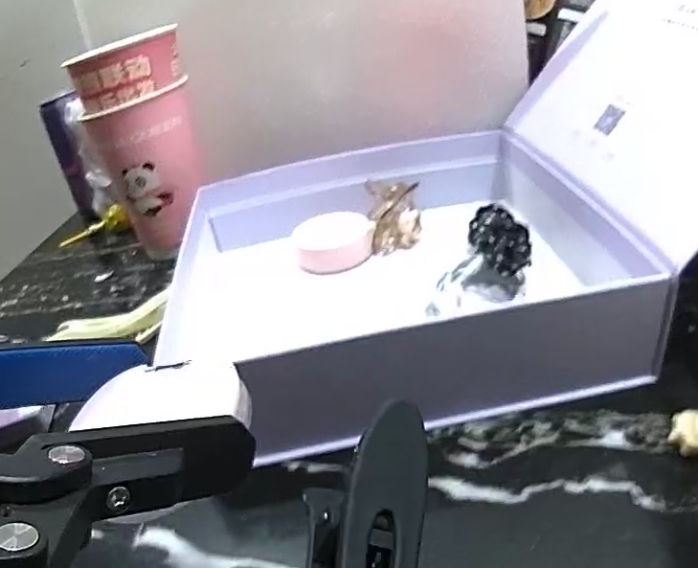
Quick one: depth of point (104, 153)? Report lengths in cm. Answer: 40.8 cm
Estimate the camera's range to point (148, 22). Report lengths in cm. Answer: 42.4 cm
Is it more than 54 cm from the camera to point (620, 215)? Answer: no
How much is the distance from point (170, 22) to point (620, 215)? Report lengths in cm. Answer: 35.2 cm
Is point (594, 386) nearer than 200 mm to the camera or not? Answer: no
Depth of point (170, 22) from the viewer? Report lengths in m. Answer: 0.421 m
